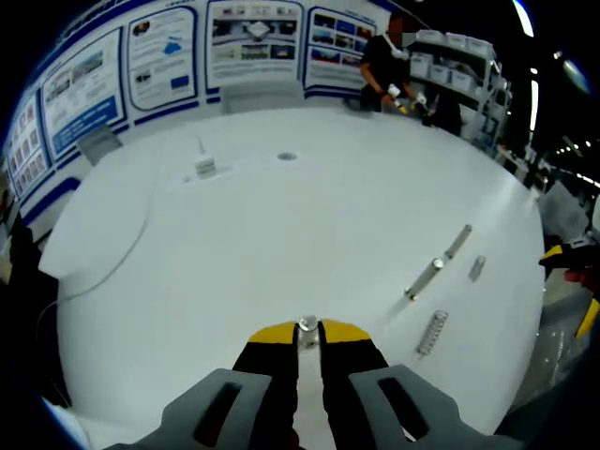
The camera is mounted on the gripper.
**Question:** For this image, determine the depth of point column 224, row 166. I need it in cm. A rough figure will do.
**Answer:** 37 cm

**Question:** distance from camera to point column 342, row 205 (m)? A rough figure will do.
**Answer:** 0.29 m

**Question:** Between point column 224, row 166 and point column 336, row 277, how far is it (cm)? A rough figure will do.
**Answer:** 31 cm

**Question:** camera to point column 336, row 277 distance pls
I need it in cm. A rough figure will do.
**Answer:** 20 cm

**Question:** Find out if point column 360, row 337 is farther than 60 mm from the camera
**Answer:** yes

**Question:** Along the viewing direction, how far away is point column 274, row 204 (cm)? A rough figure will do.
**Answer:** 28 cm

